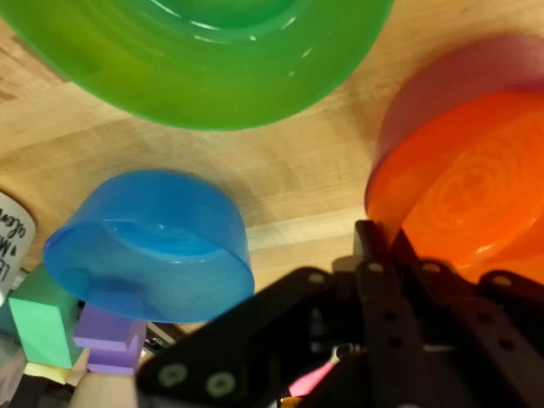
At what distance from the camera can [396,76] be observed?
18.6 centimetres

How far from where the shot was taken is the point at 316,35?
0.495 feet

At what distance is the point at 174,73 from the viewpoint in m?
0.167

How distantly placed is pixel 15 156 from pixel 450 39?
238 millimetres

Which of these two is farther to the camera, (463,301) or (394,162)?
(394,162)

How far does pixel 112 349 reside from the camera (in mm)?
324

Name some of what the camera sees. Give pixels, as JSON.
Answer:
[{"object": "pink bowl", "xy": [481, 70]}]

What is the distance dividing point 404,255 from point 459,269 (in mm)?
94

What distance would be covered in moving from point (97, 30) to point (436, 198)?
16.1cm

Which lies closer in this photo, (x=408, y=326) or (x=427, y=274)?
(x=408, y=326)

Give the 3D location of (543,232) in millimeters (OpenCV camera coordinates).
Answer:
(132, 14, 193)

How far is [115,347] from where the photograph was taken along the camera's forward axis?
0.321 metres

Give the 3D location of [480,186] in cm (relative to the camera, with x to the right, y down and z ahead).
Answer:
(10.1, -0.9, 19.5)

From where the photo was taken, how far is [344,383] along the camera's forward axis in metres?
0.083

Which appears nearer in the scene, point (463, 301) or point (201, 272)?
point (463, 301)

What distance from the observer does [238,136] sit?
0.732ft

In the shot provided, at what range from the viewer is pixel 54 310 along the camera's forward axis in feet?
1.033

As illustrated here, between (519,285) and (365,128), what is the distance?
4.68 inches
